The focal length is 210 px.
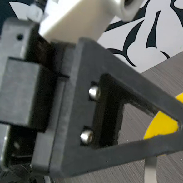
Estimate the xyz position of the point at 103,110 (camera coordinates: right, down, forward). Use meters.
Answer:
(0.007, 0.010, 0.120)

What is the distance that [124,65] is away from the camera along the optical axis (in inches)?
4.50

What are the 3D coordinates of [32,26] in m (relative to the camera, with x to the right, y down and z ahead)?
(-0.025, -0.027, 0.116)

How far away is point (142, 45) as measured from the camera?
720 mm

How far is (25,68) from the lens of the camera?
11.0 centimetres

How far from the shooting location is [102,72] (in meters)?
0.113

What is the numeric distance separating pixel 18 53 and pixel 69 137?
0.041m

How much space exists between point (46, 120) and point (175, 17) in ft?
2.333

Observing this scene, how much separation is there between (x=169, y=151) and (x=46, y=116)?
6.5cm

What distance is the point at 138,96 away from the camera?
114 mm

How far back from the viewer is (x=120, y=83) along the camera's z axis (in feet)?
0.380

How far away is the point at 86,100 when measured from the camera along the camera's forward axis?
0.111m

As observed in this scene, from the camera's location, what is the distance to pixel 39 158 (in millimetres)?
110

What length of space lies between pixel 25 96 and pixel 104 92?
0.117ft

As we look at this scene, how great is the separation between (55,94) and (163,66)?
1.972 feet

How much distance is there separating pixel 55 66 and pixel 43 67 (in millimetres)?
12

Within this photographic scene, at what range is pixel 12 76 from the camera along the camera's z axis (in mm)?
110

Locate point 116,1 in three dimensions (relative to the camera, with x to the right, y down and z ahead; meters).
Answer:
(0.018, -0.054, 0.148)
